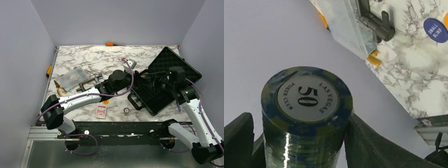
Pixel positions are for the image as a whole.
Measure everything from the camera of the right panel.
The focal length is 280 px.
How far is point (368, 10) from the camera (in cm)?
59.4
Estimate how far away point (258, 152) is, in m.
0.179
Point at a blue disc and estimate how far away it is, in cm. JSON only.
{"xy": [436, 30], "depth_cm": 45.2}
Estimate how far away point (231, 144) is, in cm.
10.3
